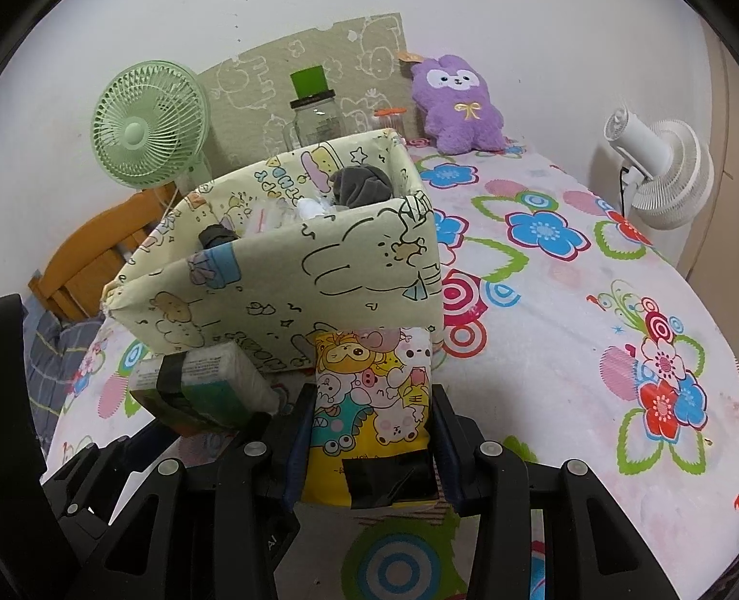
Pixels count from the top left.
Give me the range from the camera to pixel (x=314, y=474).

3.4 in

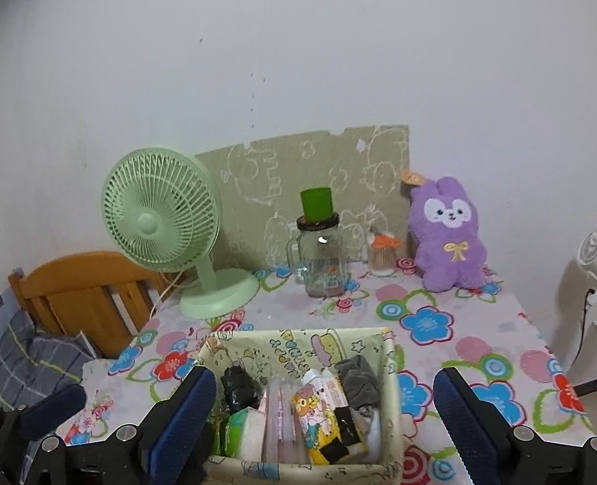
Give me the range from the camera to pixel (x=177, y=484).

2.7 in

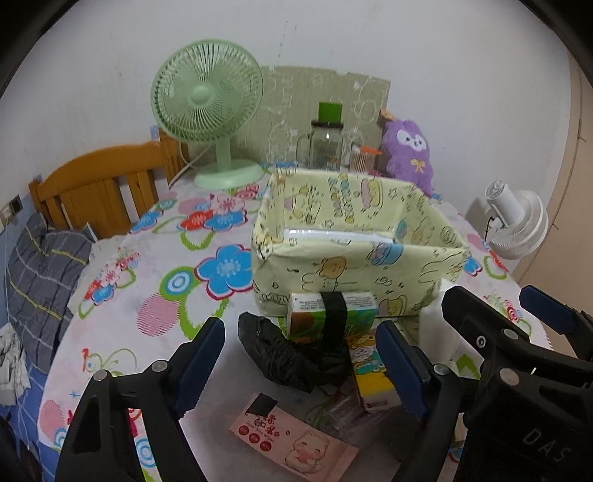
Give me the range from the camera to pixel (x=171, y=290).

9.6 in

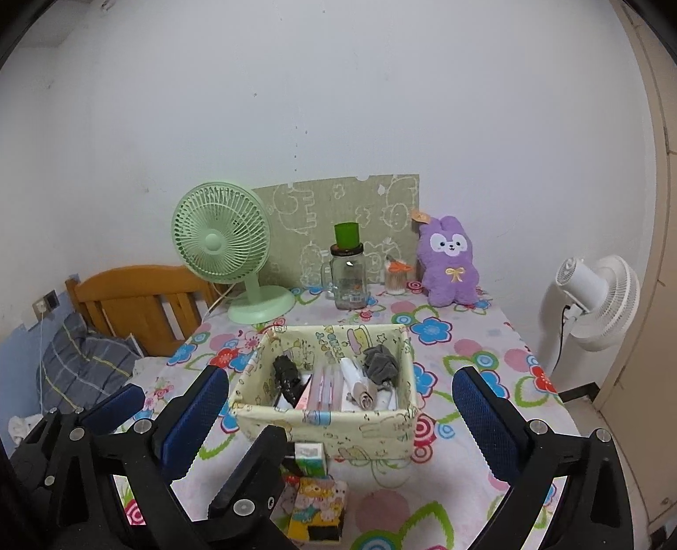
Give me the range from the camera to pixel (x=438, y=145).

23.0 in

